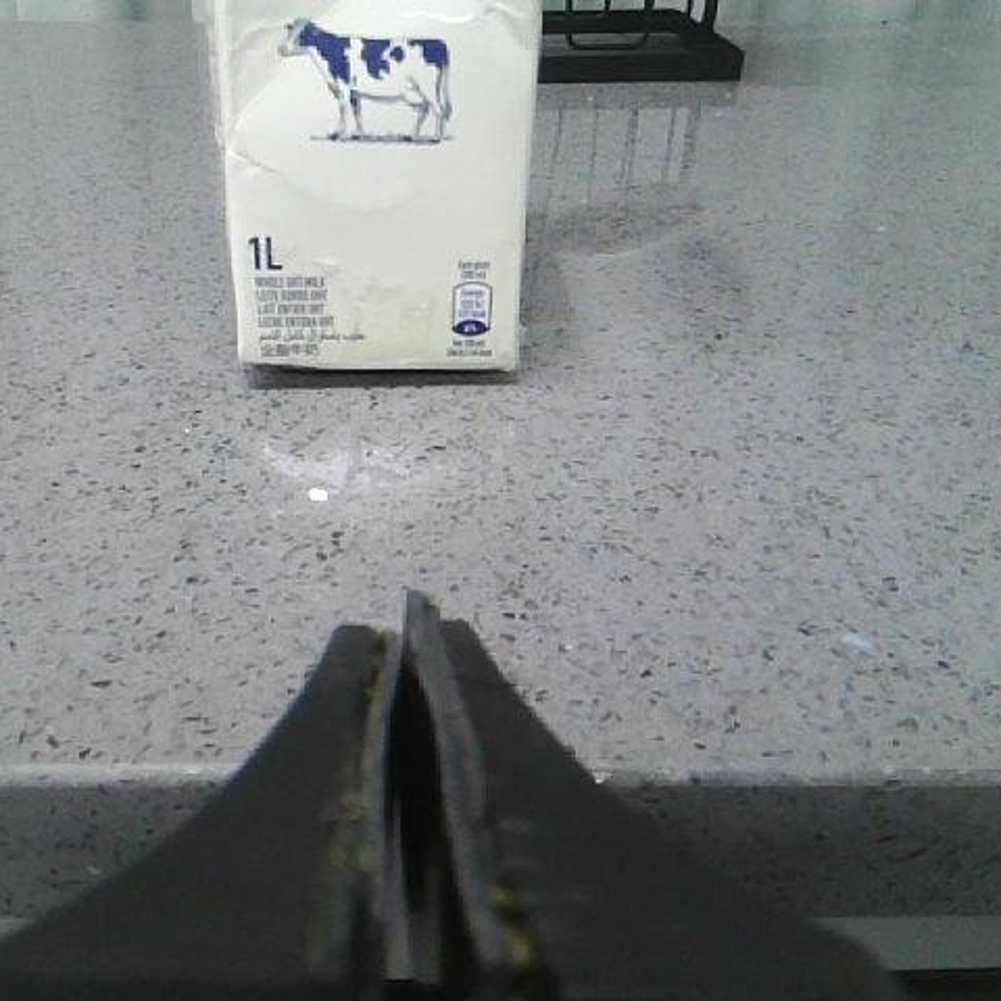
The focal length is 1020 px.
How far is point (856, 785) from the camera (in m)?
0.17
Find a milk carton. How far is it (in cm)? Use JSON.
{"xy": [376, 115], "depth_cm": 23.9}
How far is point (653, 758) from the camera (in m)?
0.17
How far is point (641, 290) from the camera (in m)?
0.33
